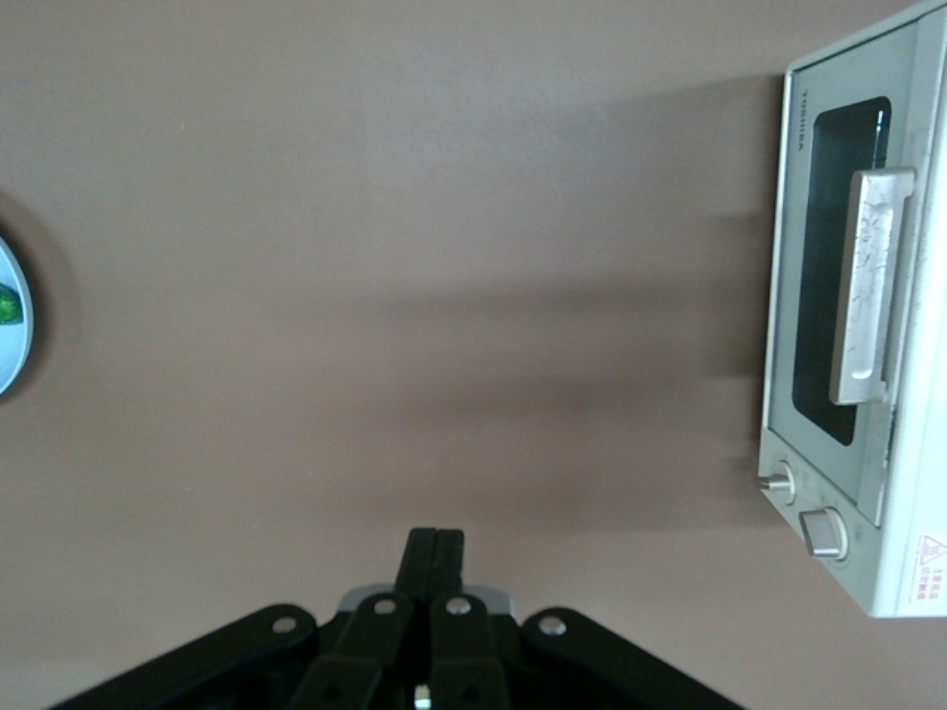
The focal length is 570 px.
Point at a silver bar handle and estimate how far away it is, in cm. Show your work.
Location: (866, 286)
Edge pixels: (857, 405), (884, 169)
Size in the image = sqrt((884 - 857)^2 + (405 - 169)^2) = 238 px
Real size: about 13.5 cm
Distance = focal length * real size / size in the image = 570 * 13.5 / 238 = 32.3 cm
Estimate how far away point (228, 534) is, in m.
0.600
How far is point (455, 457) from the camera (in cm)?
56.7
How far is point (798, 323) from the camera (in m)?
0.447
